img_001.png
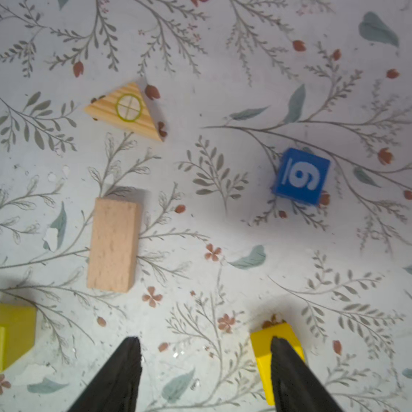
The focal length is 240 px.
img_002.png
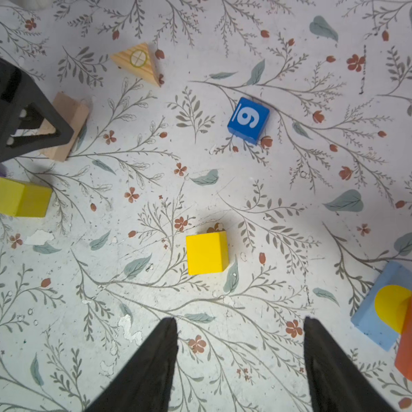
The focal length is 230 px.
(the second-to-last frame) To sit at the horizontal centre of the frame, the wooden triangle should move right.
